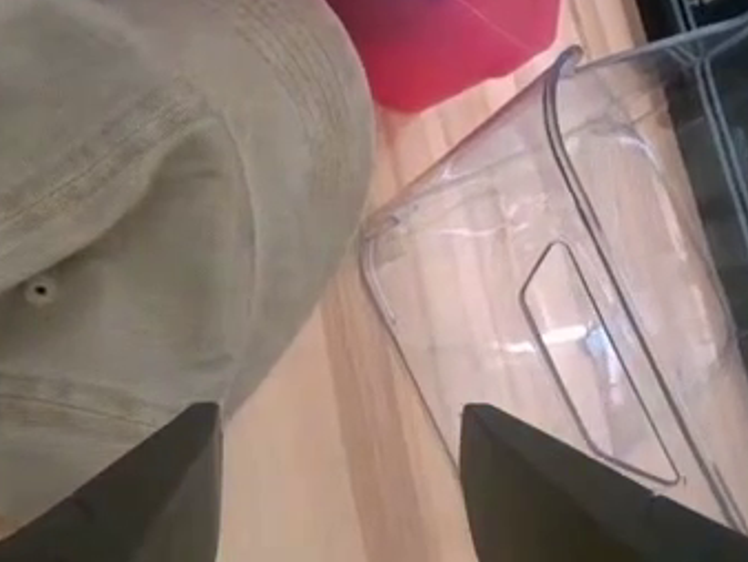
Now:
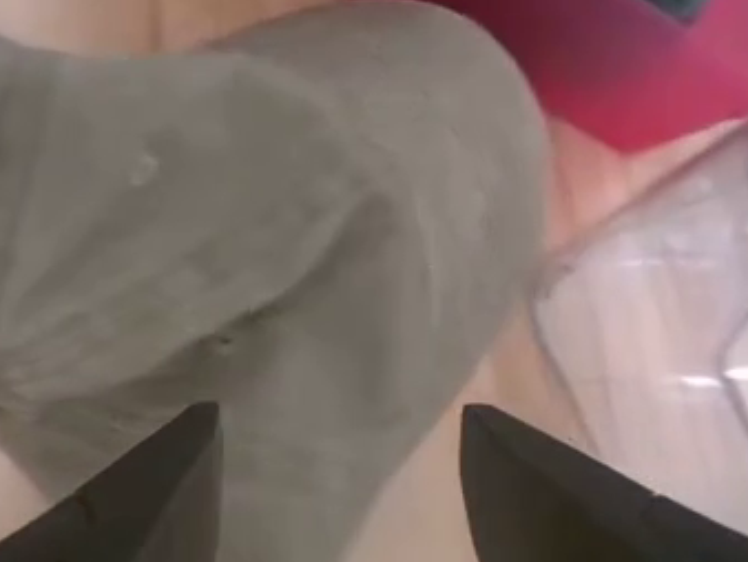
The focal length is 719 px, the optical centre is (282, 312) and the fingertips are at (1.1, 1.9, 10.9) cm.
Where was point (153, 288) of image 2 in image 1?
out of view
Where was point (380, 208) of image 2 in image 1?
[200, 150]
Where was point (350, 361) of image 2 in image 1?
[174, 309]
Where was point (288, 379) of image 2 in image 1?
[108, 329]
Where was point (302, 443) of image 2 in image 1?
[124, 395]
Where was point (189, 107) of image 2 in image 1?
out of view
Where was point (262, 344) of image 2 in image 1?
[78, 292]
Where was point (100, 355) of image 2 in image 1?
out of view
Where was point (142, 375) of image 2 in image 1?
out of view
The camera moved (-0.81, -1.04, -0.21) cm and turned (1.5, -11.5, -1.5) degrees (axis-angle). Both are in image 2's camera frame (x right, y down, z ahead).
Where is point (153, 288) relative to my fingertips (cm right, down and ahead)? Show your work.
Match in image 1: out of view, so can't triangulate
Estimated depth ~ 16.7 cm
Right of the camera = (x - centre x) * depth / focal length = (153 - 282) * 16.7 / 719 = -3.0 cm
Down from the camera = (y - centre y) * depth / focal length = (288 - 312) * 16.7 / 719 = -0.6 cm
Offset = (right, down, depth) - fingertips = (-3.0, -0.6, 16.7) - (1.1, 1.9, 10.9) = (-4.1, -2.5, 5.8) cm
Would closing now pinch that exact spot? no
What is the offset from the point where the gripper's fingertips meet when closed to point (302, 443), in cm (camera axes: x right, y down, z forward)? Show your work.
Match in image 1: (124, 395)
Lens distortion: small
Without the rotation = (124, 395) rotated by (-1.5, 11.5, 1.5) degrees = (268, 410)
Disparity in x = 268 - 302 = -34 px
Pixels from centre = 268 - 282 = -14 px
Depth = (focal length * move right - pixels from centre * move ahead) / disparity = (719 * (-0.81) - (-14) * (-0.21)) / (-34) = (-582.39 - 2.94) / (-34) = -585.33 / (-34) = 17.2 cm
Right of the camera = (x - centre x) * depth / focal length = (302 - 282) * 17.2 / 719 = 0.5 cm
Down from the camera = (y - centre y) * depth / focal length = (443 - 312) * 17.2 / 719 = 3.1 cm
Offset = (right, down, depth) - fingertips = (0.5, 3.1, 17.2) - (1.1, 1.9, 10.9) = (-0.6, 1.2, 6.3) cm
Would closing now pinch that exact spot? no
